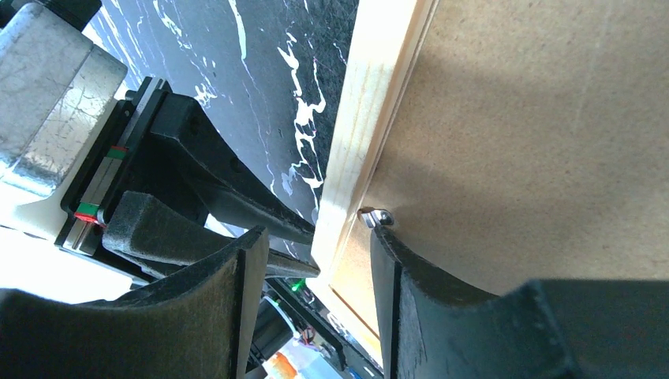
From the camera's point of view, is the spot at 212,242 more than 10 cm away? Yes.
Tell me which of the spot at 185,29 and the spot at 143,143 is more distant from the lens. Answer in a sentence. The spot at 185,29 is further.
Estimate, in the real 3D scene, the distance from the spot at 185,29 to the spot at 212,242. Tell me briefly. Best guess: 13.6 cm.
Would you say the spot at 293,140 or the spot at 119,223 is farther from the camera? Answer in a sentence. The spot at 293,140 is further away.
Does the spot at 481,264 fall at a range of less than 16 cm from the camera? Yes.
From where this photo was taken, how far away is the spot at 184,177? Tell me briefly. Depth: 16.6 cm.
